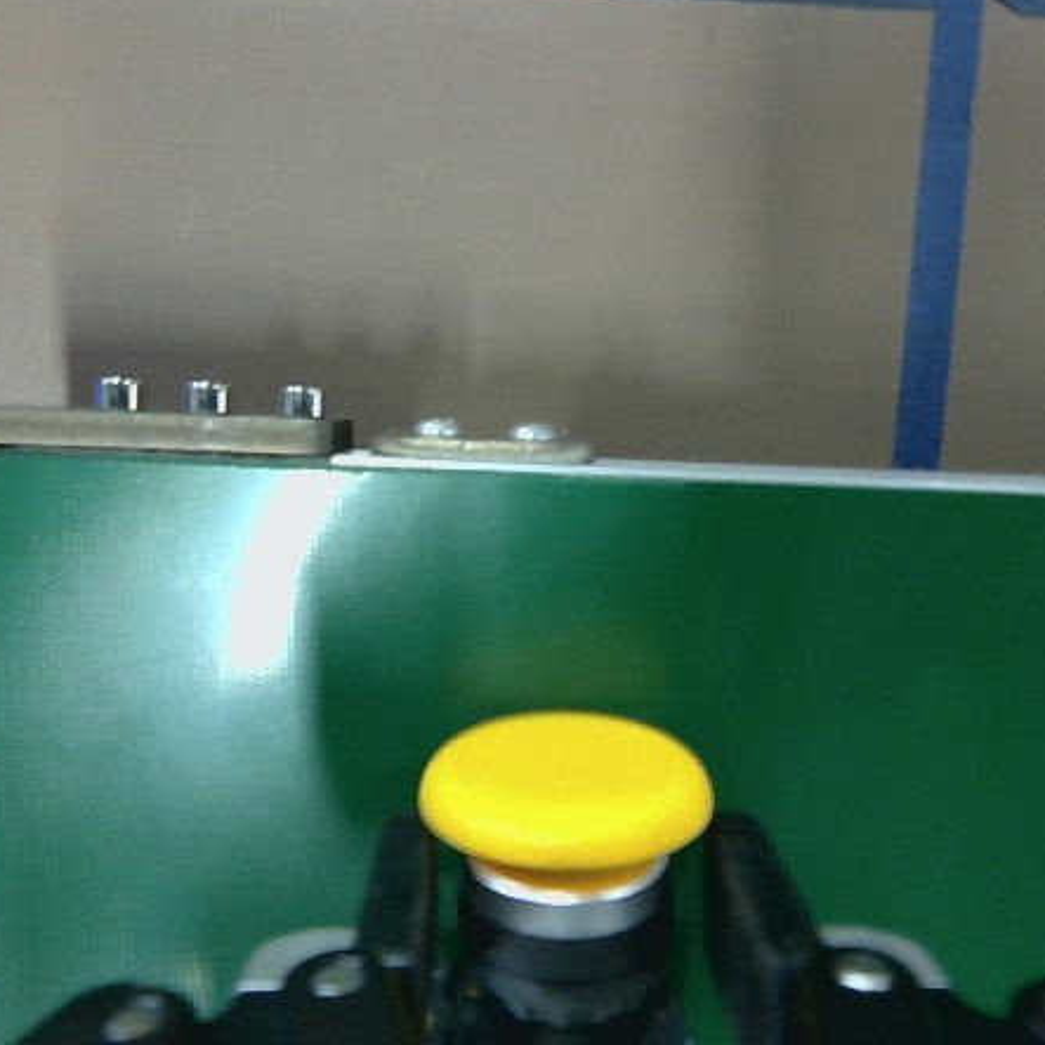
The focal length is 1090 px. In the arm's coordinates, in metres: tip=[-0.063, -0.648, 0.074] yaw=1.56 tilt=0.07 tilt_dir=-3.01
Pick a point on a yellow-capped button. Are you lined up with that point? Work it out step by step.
Yellow-capped button: at (564, 779)
Where the gripper would land: (586, 875)
Gap right in the picture: about -0.003 m
Gap up in the picture: about 0.018 m
Picture right, in the arm's axes = (cos(yaw), sin(yaw)) = (cos(1.56), sin(1.56)) = (0.011, 1.000)
Picture up, in the arm's axes = (-sin(yaw), cos(yaw)) = (-1.000, 0.011)
Move = gap right * picture right + gap up * picture up = -0.003 * (0.011, 1.000) + 0.018 * (-1.000, 0.011) = (-0.018, -0.003) m
Target = tip + move = (-0.063, -0.648) + (-0.018, -0.003) = (-0.081, -0.651) m
Distance to move = sqrt((-0.018)^2 + (-0.003)^2) = 0.018 m
Lined up (within 0.02 m)? 0.018 < 0.02, so yes
